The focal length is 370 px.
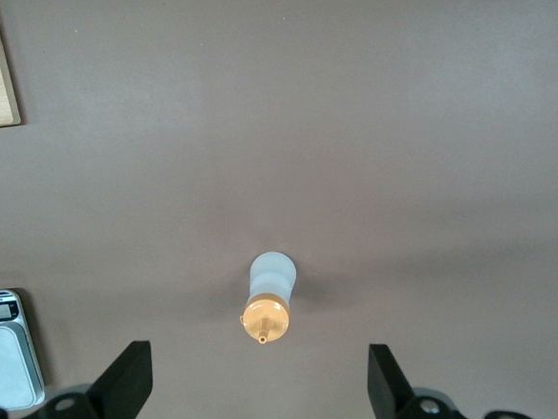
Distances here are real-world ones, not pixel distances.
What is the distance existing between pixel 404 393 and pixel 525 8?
1.893ft

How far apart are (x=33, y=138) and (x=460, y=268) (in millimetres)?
670

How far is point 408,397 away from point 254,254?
1.530ft

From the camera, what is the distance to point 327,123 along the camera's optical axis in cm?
52.8

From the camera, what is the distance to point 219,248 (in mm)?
571

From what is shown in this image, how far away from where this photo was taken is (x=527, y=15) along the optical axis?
0.490 meters

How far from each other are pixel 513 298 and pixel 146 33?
2.213 ft

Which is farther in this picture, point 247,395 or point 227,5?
point 247,395

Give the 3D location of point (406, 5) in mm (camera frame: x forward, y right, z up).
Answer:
(494, 171, 274)

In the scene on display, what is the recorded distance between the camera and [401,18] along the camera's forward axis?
1.632ft

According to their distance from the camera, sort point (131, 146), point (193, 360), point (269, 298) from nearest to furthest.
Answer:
point (269, 298), point (131, 146), point (193, 360)

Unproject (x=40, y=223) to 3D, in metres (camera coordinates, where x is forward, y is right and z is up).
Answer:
(0.574, -0.368, -0.022)

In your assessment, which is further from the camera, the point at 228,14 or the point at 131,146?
the point at 131,146

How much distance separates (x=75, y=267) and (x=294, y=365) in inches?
15.19

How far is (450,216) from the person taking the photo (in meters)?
0.546

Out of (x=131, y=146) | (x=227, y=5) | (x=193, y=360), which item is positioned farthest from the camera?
(x=193, y=360)

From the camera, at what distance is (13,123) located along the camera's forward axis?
54.1cm

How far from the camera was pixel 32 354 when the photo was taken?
0.596m

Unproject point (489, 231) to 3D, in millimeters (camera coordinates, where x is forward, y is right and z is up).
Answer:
(548, 319, -32)

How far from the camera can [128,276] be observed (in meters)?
0.586

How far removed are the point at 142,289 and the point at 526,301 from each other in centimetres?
60.9

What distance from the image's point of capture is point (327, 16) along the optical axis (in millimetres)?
501

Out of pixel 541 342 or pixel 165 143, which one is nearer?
pixel 165 143
